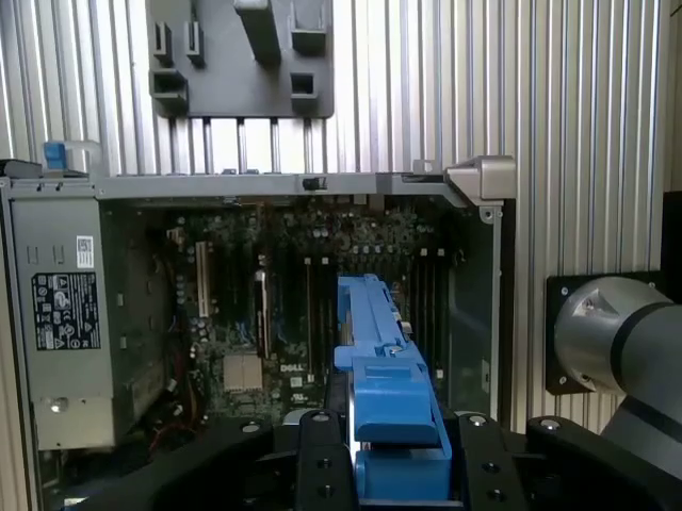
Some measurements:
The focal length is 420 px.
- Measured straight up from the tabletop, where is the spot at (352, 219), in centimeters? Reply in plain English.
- Its height is 1.9 centimeters.
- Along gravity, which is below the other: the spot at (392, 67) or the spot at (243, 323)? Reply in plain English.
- It's the spot at (392, 67).
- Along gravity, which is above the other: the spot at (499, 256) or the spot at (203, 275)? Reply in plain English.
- It's the spot at (499, 256).
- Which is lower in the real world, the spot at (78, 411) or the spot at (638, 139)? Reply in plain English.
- The spot at (638, 139) is lower.
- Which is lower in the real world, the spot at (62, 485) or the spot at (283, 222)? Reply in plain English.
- The spot at (283, 222) is lower.
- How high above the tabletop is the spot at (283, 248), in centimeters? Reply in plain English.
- It's 1.7 centimeters up.
